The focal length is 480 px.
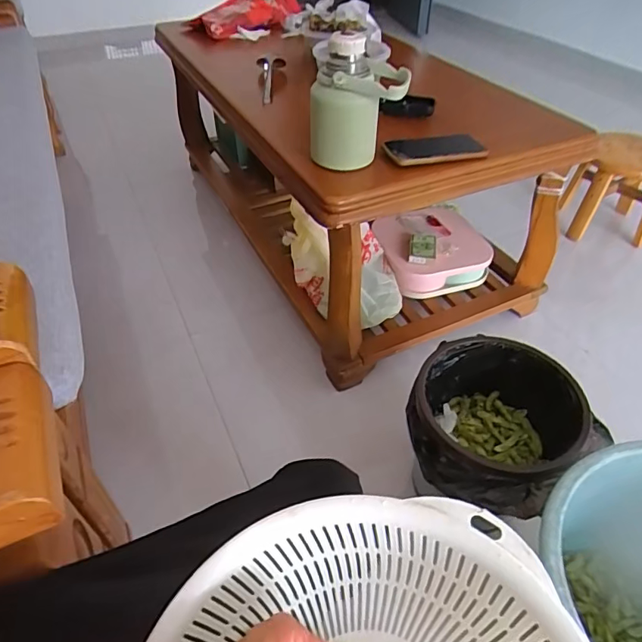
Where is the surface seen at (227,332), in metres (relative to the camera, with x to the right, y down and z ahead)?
(-0.225, 0.028, 1.160)

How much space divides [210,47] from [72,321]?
3.680 feet

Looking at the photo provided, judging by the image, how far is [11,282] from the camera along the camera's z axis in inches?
14.97

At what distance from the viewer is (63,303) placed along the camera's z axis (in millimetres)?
603

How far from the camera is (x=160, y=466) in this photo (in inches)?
35.36

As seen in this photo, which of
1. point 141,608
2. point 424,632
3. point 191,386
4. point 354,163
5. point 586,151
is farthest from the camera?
point 191,386

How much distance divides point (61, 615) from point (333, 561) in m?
0.178

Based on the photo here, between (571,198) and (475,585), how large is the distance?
130.6 centimetres

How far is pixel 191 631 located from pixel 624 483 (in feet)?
1.764

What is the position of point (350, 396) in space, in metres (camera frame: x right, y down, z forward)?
(0.061, 0.159, 1.014)

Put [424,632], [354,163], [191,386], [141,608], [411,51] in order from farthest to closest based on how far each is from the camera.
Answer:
[411,51] → [191,386] → [354,163] → [424,632] → [141,608]

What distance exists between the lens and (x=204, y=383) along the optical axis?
3.577ft

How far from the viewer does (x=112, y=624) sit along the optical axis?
0.291 meters

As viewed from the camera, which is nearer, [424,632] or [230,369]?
[424,632]

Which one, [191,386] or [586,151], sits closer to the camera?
[586,151]

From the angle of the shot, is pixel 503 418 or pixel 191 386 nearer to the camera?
pixel 503 418

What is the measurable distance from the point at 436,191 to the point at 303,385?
20.55 inches

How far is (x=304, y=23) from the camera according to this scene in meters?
1.225

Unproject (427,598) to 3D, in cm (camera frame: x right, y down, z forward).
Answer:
(7.6, 19.9, 34.5)

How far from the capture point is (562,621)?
263mm

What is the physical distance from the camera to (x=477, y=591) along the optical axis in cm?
31.3

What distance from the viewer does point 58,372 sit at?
0.501 meters

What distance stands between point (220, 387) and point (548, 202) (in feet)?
2.575
